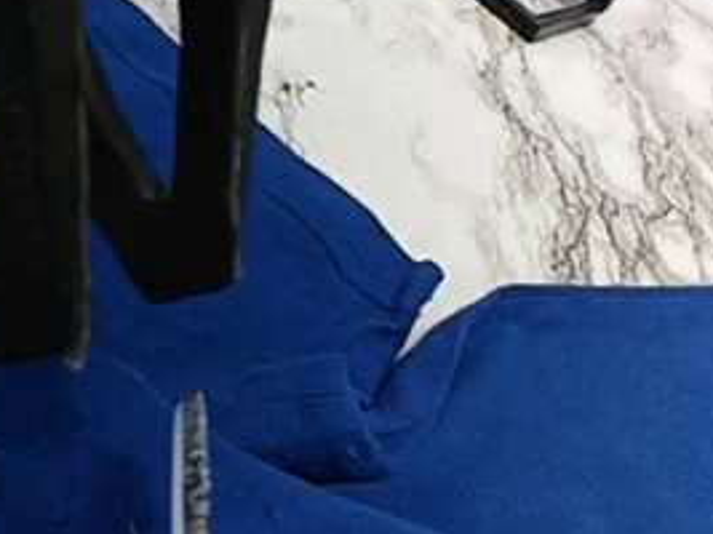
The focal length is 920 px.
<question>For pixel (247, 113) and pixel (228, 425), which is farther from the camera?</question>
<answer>Pixel (228, 425).</answer>
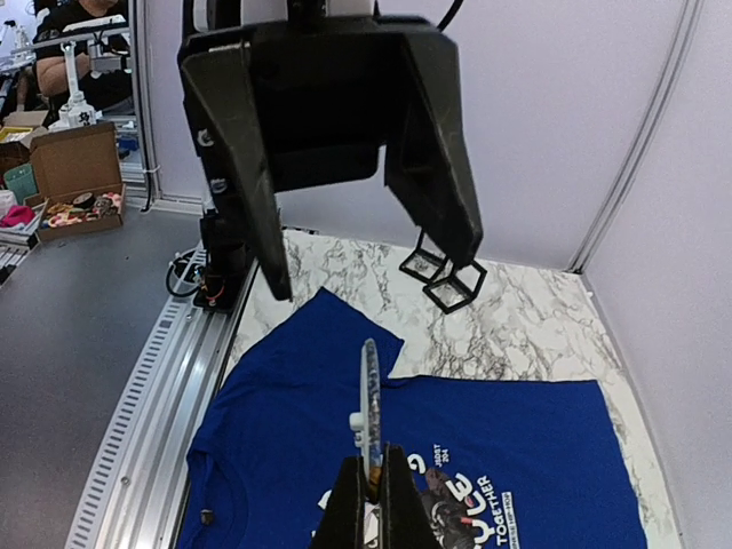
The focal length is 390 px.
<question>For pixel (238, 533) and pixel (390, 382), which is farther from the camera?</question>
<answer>Pixel (390, 382).</answer>
